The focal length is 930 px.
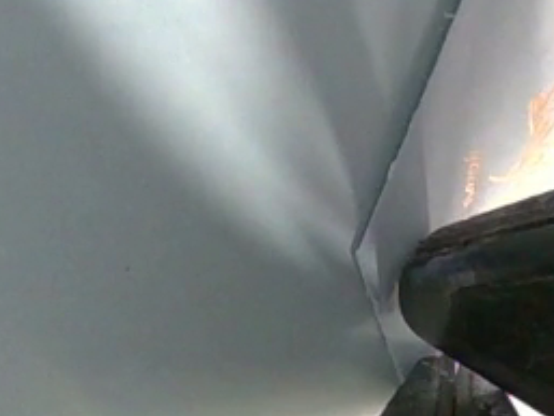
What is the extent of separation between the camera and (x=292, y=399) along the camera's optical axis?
5.16 inches

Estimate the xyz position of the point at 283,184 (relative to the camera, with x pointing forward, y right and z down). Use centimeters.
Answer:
(11.1, 0.1, -0.3)

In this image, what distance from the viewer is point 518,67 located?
125 millimetres

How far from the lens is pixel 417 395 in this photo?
117 millimetres

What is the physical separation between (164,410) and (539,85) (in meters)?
0.068

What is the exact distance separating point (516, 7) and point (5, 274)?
0.070 m

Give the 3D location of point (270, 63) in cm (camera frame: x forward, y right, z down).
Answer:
(10.2, 0.0, -1.5)

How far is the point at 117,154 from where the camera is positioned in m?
0.097

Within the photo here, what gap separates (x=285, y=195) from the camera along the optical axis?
0.112 metres

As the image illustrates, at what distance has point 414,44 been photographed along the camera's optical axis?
0.112m

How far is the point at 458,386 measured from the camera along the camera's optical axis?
0.399 ft

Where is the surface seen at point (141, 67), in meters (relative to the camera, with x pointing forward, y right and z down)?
(0.094, -0.012, -0.013)

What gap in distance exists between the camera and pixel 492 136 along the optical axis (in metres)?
0.129

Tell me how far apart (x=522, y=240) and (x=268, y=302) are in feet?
0.109

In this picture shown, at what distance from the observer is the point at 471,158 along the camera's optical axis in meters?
0.129
